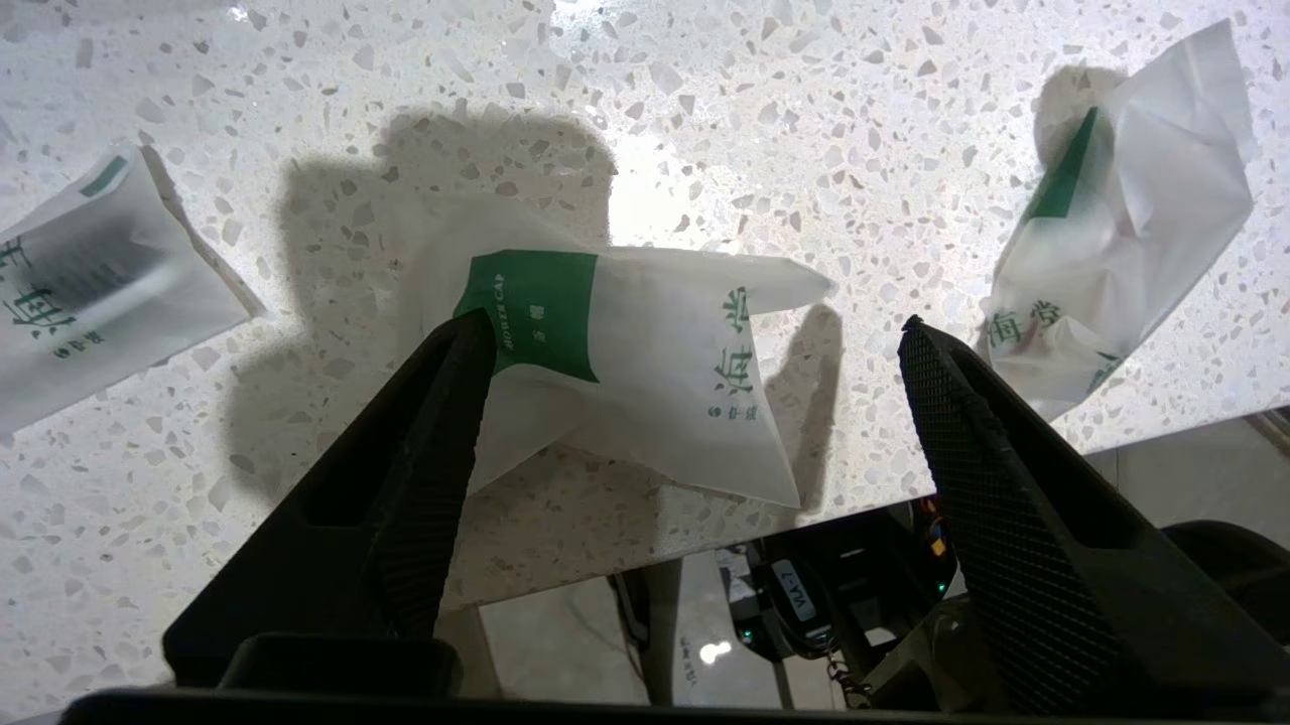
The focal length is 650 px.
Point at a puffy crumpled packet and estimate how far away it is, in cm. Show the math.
Location: (1118, 211)
Edge pixels: (1062, 158), (1201, 276)
Span in pixels = √((1201 − 1062)² + (276 − 158)²) = 182 px
Actual span ≈ 4.1 cm
Distance = focal length × actual span ÷ span in pixels = 650 × 4.1 ÷ 182 = 14.6 cm
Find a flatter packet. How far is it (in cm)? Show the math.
Location: (91, 282)
Edge pixels: (40, 207), (126, 378)
Span in pixels = √((126 − 40)² + (378 − 207)²) = 191 px
Actual span ≈ 3.4 cm
Distance = focal length × actual span ÷ span in pixels = 650 × 3.4 ÷ 191 = 11.6 cm
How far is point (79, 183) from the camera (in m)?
0.122
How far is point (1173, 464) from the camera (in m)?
1.287
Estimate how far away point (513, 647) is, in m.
1.161
